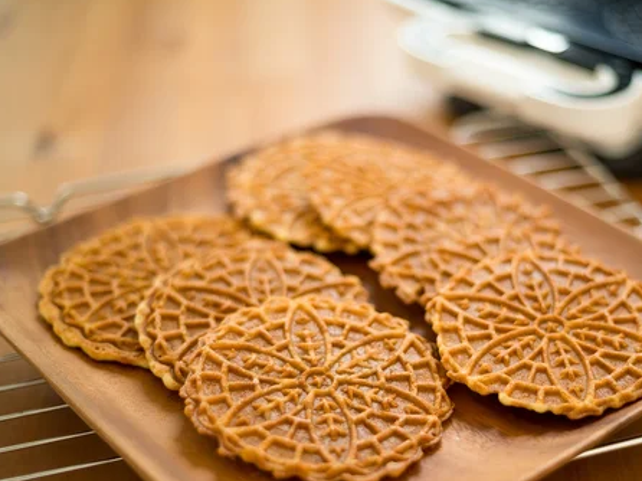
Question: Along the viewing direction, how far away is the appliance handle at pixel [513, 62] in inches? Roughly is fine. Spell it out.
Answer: Twenty-eight inches

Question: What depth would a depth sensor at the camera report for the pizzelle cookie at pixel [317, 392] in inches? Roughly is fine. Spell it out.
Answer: Twenty inches

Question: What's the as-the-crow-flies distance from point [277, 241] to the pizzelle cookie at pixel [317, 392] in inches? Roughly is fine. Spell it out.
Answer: Five inches

